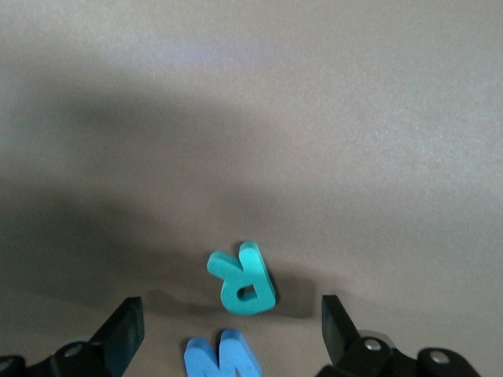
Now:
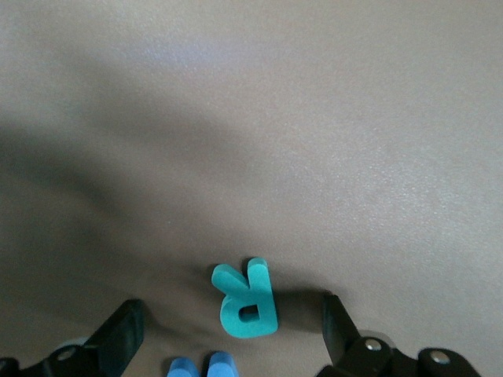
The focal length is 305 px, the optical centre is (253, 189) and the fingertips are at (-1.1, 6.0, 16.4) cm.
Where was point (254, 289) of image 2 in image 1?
[248, 271]
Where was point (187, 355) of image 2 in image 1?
[200, 334]
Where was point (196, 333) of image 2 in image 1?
[203, 314]
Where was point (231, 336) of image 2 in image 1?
[234, 315]
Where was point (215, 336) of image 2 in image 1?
[222, 315]
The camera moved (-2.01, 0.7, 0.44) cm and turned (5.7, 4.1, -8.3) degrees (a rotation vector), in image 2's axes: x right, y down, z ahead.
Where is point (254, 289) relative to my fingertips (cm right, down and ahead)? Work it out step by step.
Match in image 1: (248, 271)
Lens distortion: small
Without the rotation = (248, 271) rotated by (-5.7, -4.1, 8.3) degrees = (211, 302)
Parallax in x = 211 - 254 = -43 px
Pixels from centre = 211 - 253 = -42 px
Depth = (focal length * move right - pixels from centre * move ahead) / parallax = (305 * (-2.01) - (-42) * 0.44) / (-43) = (-613.05 - (-18.48)) / (-43) = -594.57 / (-43) = 13.8 cm
Right of the camera = (x - centre x) * depth / focal length = (254 - 253) * 13.8 / 305 = 0.0 cm
Down from the camera = (y - centre y) * depth / focal length = (289 - 189) * 13.8 / 305 = 4.5 cm
From the fingertips = (right, down, depth) - fingertips = (0.0, 4.5, 13.8) - (-1.1, 6.0, 16.4) = (1.1, -1.5, -2.6) cm
If I closed now, would that point be between the fingertips? maybe
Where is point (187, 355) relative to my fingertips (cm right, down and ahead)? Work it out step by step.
Match in image 1: (200, 334)
Lens distortion: small
Without the rotation = (200, 334) rotated by (-5.7, -4.1, 8.3) degrees = (149, 364)
Parallax in x = 149 - 187 = -38 px
Pixels from centre = 149 - 253 = -104 px
Depth = (focal length * move right - pixels from centre * move ahead) / parallax = (305 * (-2.01) - (-104) * 0.44) / (-38) = (-613.05 - (-45.76)) / (-38) = -567.29 / (-38) = 14.9 cm
Right of the camera = (x - centre x) * depth / focal length = (187 - 253) * 14.9 / 305 = -3.2 cm
Down from the camera = (y - centre y) * depth / focal length = (355 - 189) * 14.9 / 305 = 8.1 cm
From the fingertips = (right, down, depth) - fingertips = (-3.2, 8.1, 14.9) - (-1.1, 6.0, 16.4) = (-2.1, 2.1, -1.5) cm
If I closed now, would that point be between the fingertips? no
